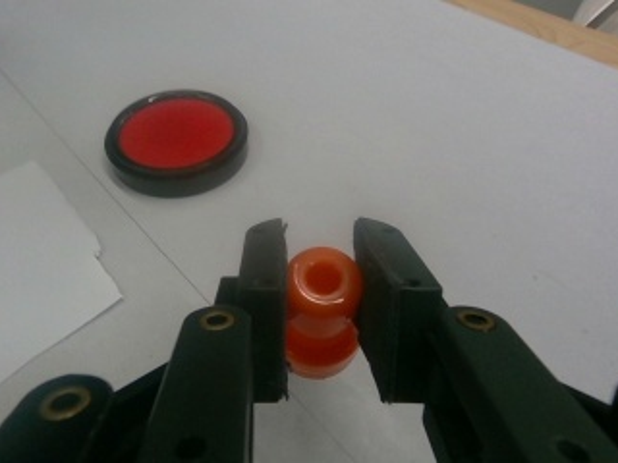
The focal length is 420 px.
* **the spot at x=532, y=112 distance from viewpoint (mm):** 247
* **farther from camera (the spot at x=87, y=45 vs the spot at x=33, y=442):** spot at x=87, y=45
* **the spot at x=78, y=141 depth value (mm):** 211
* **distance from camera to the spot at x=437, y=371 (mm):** 73
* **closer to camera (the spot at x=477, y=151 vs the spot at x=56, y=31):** spot at x=477, y=151
